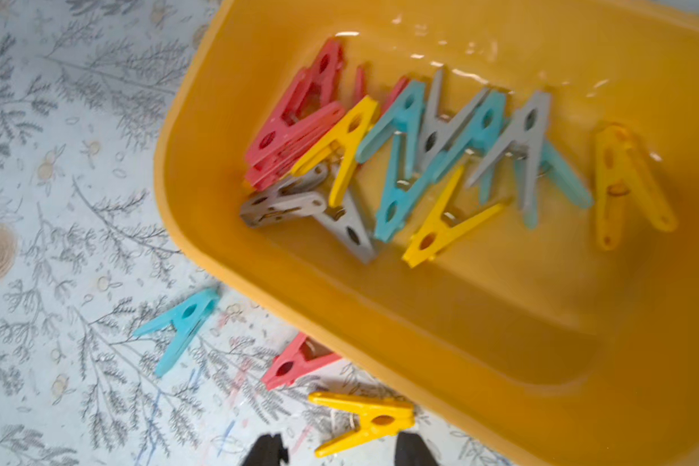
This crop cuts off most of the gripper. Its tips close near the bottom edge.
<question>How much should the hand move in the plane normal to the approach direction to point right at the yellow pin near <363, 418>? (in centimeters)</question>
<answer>1.3 centimeters right / 8.1 centimeters down</answer>
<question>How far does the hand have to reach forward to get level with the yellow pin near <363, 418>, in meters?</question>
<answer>around 0.077 meters</answer>
